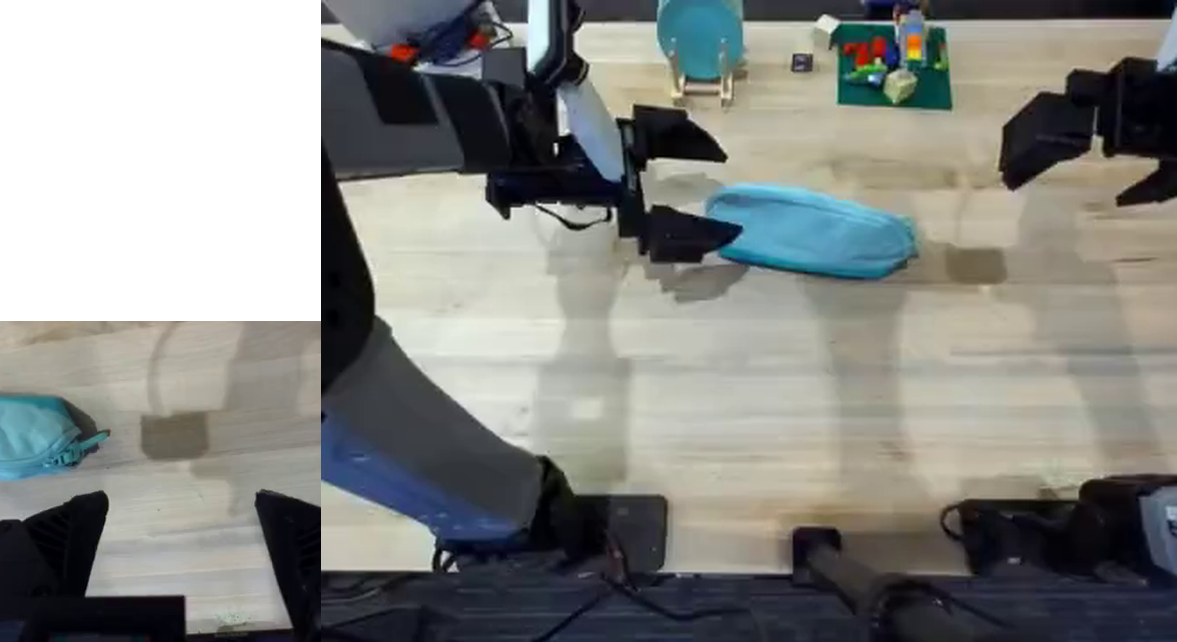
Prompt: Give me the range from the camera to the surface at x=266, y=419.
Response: 32.7 cm

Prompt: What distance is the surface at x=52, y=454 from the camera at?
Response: 29.5 cm

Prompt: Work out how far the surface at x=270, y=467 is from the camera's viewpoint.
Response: 34.4 cm

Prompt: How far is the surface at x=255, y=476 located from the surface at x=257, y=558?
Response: 10.5 cm

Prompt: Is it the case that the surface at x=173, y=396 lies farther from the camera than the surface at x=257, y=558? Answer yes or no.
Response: No

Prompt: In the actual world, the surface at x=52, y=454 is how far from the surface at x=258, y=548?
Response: 25.1 cm

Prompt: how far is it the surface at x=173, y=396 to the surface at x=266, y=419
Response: 9.8 cm

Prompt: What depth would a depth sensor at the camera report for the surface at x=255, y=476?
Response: 35.0 cm

